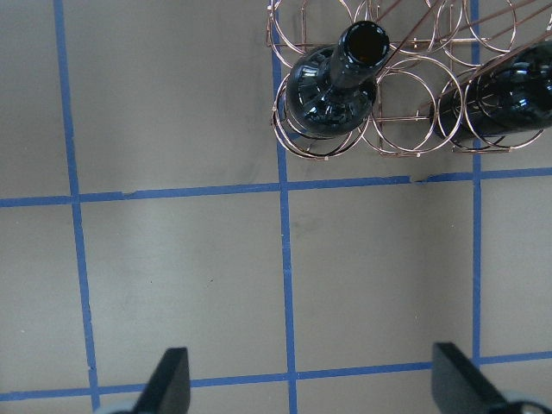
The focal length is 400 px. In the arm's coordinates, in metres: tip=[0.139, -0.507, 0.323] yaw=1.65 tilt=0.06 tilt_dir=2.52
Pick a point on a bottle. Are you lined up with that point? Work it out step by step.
Bottle: at (330, 90)
Going straight down, the gripper lands at: (278, 243)
Offset right in the picture ≈ 0.032 m
Offset up in the picture ≈ 0.135 m
Picture right, in the arm's axes = (cos(yaw), sin(yaw)) = (cos(1.65), sin(1.65)) = (-0.079, 0.997)
Picture up, in the arm's axes = (-sin(yaw), cos(yaw)) = (-0.997, -0.079)
Move = offset right * picture right + offset up * picture up = 0.032 * (-0.079, 0.997) + 0.135 * (-0.997, -0.079) = (-0.137, 0.021) m
Goal = tip + move = (0.139, -0.507) + (-0.137, 0.021) = (0.002, -0.486) m
Length of the move = sqrt((-0.137)^2 + 0.021^2) = 0.139 m
Lined up (within 0.02 m)? 0.139 >= 0.02, so no
